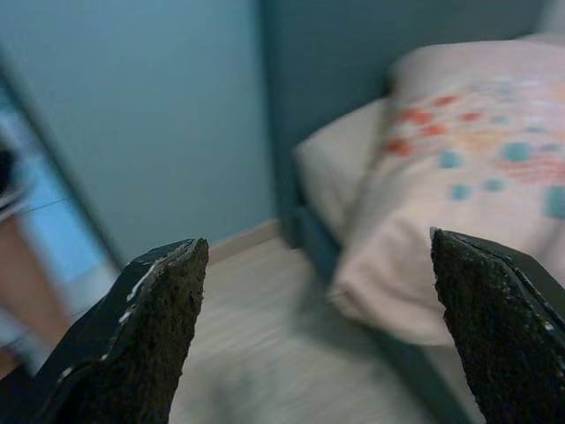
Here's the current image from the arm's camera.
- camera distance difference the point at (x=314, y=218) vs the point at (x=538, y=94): 42.4 cm
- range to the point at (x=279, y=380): 81.8 cm
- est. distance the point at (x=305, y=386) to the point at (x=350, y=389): 10.1 cm
